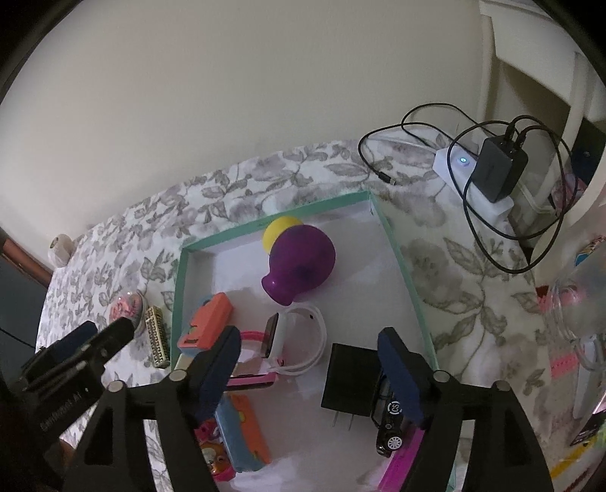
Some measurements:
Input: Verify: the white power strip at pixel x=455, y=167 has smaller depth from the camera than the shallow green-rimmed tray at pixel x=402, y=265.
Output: Nope
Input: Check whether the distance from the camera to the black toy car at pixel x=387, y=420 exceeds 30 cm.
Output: Nope
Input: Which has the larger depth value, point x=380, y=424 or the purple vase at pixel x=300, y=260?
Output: The more distant is the purple vase at pixel x=300, y=260.
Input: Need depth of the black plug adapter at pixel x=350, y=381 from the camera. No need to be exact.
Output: I'd estimate 15 cm.
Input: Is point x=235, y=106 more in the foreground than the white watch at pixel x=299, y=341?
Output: Nope
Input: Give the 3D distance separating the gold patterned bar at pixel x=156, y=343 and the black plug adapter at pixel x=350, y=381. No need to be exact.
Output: Close to 22 cm.
